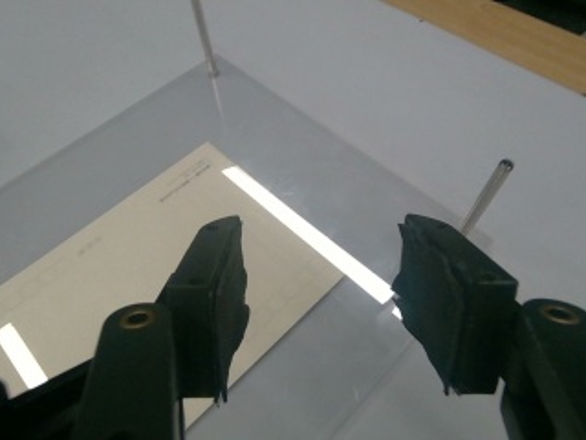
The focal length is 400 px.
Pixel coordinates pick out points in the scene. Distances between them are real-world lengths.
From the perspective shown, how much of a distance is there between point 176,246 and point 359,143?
5.36 inches

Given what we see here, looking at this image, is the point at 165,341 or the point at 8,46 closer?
the point at 165,341

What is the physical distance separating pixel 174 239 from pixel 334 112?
0.142 meters

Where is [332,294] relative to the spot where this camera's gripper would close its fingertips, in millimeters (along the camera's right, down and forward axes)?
(14, 33, 101)

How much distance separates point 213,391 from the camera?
0.241ft

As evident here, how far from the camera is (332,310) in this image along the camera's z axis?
0.685ft

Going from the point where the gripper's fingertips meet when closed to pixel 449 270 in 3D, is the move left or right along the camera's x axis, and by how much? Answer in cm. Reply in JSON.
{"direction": "right", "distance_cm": 2.3}

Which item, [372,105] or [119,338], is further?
[372,105]

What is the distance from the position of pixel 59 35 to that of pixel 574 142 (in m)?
0.414

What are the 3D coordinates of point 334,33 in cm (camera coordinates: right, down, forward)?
(3.4, -15.6, 33.3)

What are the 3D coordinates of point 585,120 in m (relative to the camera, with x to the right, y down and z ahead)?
(0.201, -0.069, 0.274)

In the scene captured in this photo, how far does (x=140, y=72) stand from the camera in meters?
0.315

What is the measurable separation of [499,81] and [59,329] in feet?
1.089

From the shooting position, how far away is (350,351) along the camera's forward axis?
0.650 feet

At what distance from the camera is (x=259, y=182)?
0.254 m

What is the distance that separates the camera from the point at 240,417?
0.183 metres

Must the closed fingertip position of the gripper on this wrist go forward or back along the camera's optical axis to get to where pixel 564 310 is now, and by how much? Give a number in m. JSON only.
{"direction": "back", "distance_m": 0.045}

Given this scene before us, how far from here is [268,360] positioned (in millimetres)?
197

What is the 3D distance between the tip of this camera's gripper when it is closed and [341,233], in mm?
122

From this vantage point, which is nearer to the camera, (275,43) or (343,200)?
(343,200)

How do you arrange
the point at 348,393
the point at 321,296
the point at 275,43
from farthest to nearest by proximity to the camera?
the point at 275,43 > the point at 321,296 > the point at 348,393

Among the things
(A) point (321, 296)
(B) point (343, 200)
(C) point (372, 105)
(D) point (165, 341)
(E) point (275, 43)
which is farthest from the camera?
(E) point (275, 43)

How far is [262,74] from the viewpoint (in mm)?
309

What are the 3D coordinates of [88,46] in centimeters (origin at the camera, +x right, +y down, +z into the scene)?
(-17.4, -14.8, 33.4)

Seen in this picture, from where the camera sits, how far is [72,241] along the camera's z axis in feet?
0.769

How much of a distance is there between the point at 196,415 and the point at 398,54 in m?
0.290

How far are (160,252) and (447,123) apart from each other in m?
0.208
